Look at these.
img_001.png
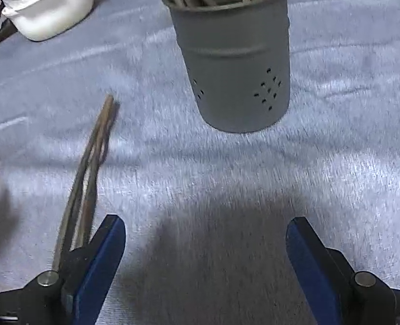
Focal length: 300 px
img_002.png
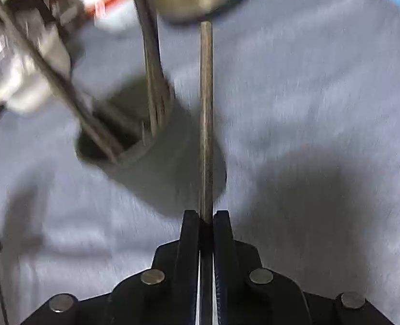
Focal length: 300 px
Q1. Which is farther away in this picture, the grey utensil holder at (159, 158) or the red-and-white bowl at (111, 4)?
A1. red-and-white bowl

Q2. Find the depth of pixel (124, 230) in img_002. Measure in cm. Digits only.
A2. 27

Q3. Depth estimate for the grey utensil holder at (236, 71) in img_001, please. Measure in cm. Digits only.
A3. 17

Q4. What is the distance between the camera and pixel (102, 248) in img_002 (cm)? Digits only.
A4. 27

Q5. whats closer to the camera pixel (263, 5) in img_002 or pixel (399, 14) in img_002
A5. pixel (399, 14) in img_002

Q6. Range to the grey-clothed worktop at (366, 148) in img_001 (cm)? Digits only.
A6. 18

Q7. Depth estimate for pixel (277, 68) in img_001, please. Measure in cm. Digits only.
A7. 18

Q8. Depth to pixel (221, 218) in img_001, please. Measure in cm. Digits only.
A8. 18

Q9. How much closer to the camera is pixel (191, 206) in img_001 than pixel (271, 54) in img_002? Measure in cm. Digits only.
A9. 12

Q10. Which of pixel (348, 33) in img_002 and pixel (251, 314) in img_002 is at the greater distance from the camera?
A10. pixel (348, 33) in img_002

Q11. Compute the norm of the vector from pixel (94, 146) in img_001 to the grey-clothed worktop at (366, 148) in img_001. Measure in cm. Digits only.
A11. 21

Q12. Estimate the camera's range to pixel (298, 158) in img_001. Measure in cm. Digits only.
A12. 19

